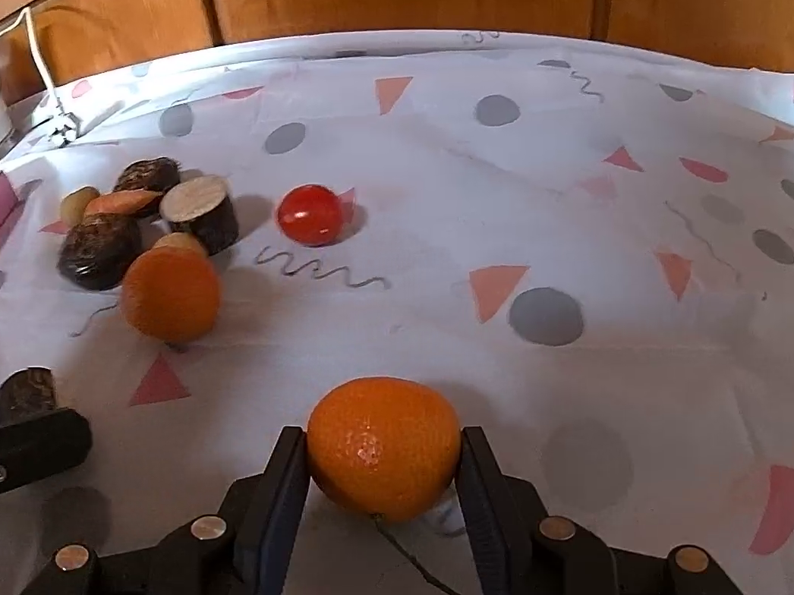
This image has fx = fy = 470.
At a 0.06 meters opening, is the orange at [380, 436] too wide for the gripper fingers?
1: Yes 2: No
2
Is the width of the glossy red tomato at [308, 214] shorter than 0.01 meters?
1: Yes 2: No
2
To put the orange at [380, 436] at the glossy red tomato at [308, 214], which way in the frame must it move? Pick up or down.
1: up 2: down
1
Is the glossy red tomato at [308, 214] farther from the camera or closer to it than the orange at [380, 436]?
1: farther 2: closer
1
